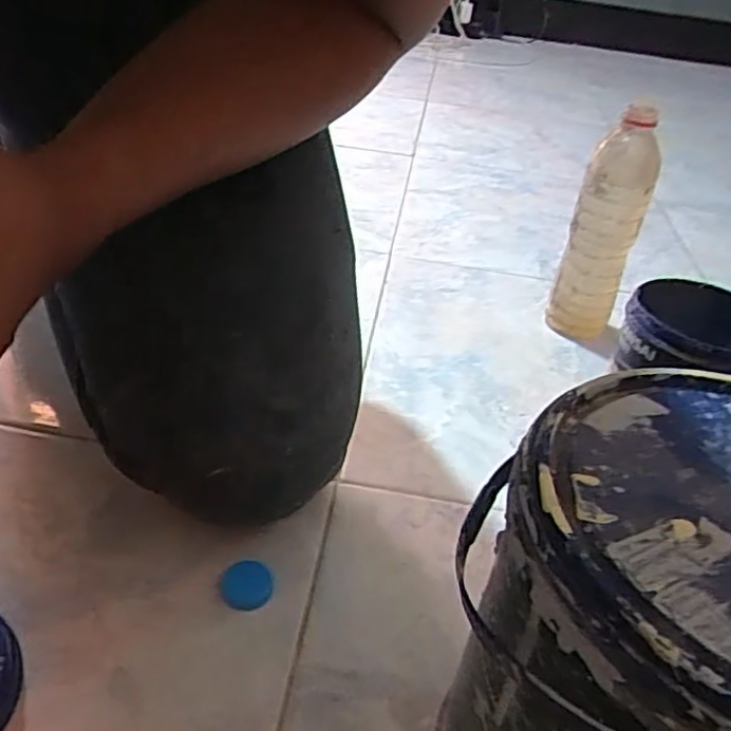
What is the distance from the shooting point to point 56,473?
0.48m

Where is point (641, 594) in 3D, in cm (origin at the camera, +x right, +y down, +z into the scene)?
(7.8, 6.4, 19.3)

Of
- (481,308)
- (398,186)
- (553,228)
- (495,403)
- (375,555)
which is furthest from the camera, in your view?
(398,186)

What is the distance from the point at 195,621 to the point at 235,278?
196 mm

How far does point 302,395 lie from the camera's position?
1.249 ft

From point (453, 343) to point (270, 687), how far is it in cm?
38.9

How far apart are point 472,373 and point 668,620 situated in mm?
452

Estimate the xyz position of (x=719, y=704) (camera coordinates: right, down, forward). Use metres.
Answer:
(0.087, 0.083, 0.168)

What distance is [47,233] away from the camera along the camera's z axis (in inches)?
10.30

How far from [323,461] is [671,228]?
2.658 ft

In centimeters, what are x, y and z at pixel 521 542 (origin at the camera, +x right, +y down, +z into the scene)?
(5.0, 5.7, 22.3)

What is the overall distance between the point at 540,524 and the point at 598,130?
134.9cm

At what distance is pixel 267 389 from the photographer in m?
0.37

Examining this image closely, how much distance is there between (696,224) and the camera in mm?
1013

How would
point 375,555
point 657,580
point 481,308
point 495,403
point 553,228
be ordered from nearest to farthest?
point 657,580 < point 375,555 < point 495,403 < point 481,308 < point 553,228

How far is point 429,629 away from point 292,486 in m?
0.12

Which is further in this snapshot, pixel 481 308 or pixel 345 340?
pixel 481 308

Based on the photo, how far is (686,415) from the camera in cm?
27.5

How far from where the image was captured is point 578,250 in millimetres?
660

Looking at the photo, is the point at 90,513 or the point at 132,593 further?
the point at 90,513

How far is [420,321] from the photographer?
2.300ft

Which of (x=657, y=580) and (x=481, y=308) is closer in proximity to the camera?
(x=657, y=580)

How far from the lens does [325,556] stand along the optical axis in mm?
441
